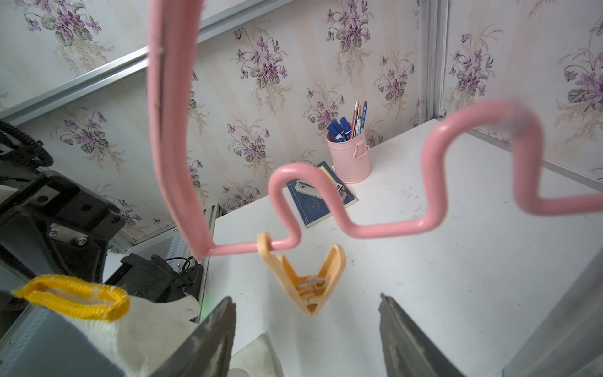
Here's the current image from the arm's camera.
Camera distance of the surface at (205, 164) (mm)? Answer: roughly 610 millimeters
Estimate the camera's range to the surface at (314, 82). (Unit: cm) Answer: roughly 56.8 centimeters
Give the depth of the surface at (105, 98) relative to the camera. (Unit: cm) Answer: roughly 48.0 centimeters
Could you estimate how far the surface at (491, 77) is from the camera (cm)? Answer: roughly 48.0 centimeters
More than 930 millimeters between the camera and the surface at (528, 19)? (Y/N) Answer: N
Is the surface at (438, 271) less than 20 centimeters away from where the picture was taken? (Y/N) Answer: N
